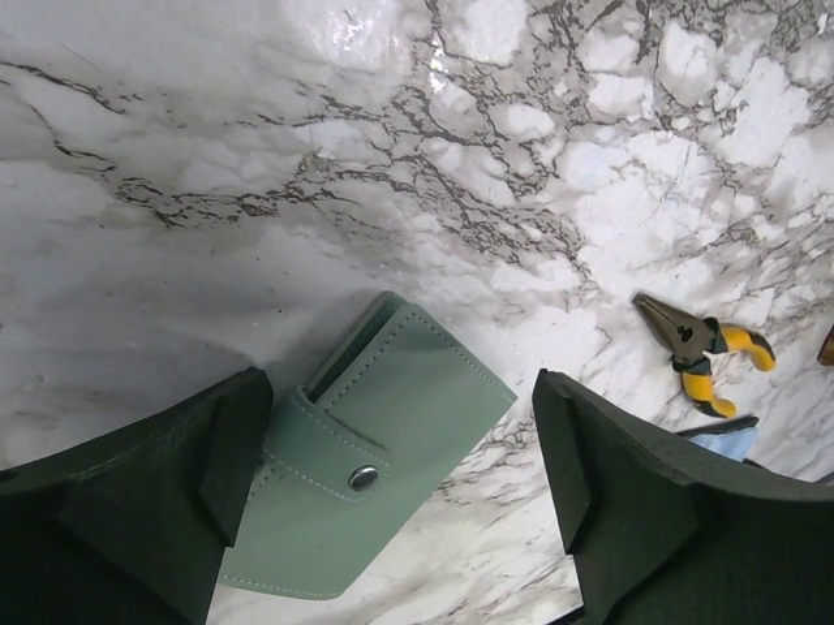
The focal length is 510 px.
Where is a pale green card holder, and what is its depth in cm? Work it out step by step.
Pixel: (362, 442)
Endpoints: (232, 585), (454, 337)
Apparent size = √((454 - 232)² + (585 - 337)²) = 333 px
Physical size ≈ 10.4 cm
Depth = focal length × physical size / apparent size = 510 × 10.4 / 333 = 15.9 cm
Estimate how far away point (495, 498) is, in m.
0.26
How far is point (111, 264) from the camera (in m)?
0.12
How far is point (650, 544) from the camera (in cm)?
7.4
